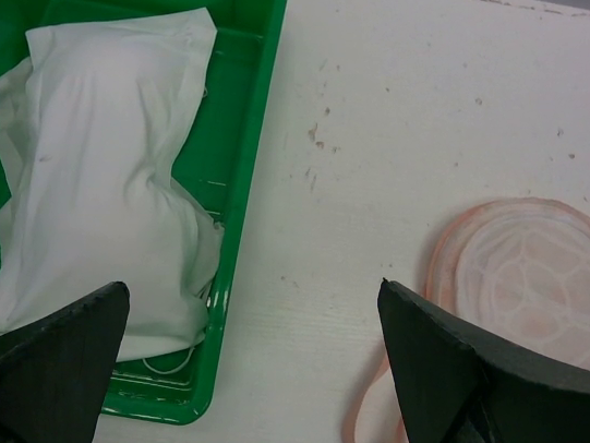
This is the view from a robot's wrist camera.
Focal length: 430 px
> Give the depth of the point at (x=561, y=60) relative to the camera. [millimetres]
Somewhere near 478 millimetres.
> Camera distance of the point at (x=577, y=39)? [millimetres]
It's 492 millimetres away.
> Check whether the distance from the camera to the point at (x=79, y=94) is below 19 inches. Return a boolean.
true
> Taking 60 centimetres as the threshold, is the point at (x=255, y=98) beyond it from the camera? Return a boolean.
false
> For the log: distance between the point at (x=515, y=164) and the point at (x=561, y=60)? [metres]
The distance is about 0.157 metres.
